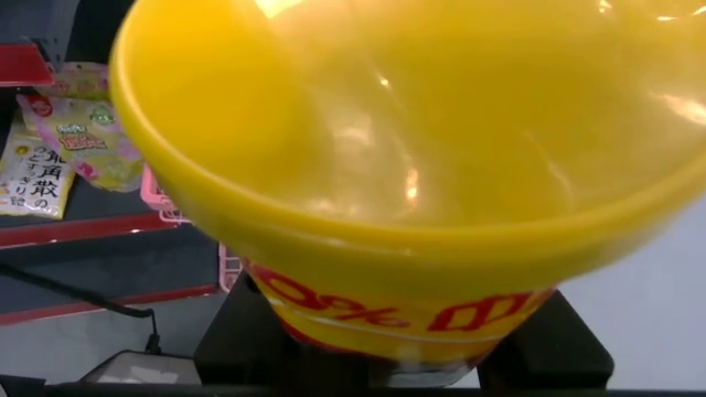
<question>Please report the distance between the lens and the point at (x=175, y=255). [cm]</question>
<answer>109.4 centimetres.</answer>
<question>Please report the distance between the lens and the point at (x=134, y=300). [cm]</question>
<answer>105.1 centimetres.</answer>
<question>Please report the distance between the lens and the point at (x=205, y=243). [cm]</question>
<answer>111.4 centimetres.</answer>
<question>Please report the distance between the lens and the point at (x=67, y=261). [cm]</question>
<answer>104.8 centimetres.</answer>
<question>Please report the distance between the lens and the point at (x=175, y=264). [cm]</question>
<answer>108.4 centimetres.</answer>
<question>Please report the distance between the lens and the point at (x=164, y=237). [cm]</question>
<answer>110.5 centimetres.</answer>
